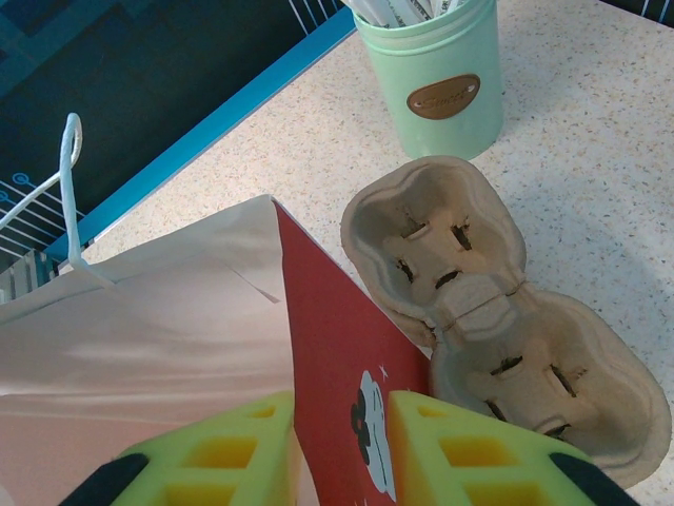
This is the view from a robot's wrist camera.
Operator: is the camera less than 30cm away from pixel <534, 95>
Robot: No.
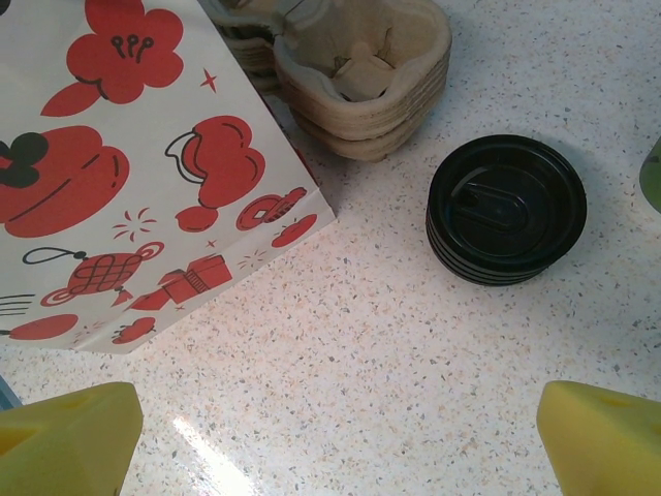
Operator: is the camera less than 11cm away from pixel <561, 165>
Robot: No.
